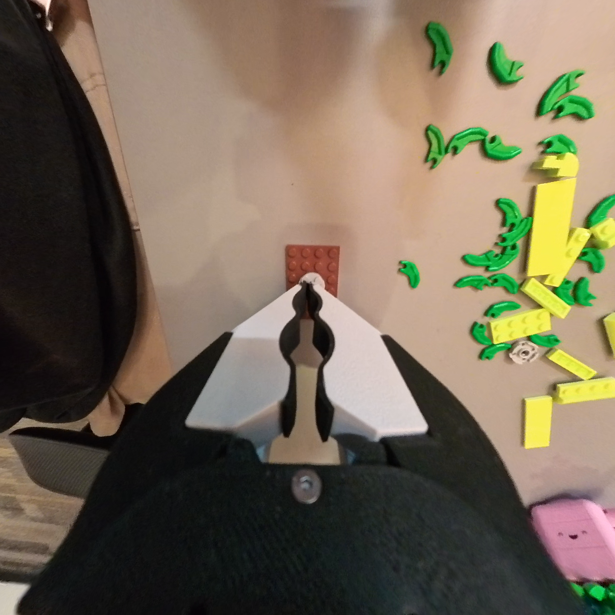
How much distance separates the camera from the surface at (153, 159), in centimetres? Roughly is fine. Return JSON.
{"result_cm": 14}
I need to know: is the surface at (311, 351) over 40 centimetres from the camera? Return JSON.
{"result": false}
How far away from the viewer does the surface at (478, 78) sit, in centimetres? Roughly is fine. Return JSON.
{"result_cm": 12}
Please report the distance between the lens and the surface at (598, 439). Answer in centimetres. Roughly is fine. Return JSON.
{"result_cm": 19}
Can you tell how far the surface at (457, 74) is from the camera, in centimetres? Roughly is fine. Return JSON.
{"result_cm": 12}
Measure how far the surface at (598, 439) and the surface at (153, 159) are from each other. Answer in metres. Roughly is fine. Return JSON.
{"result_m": 0.36}
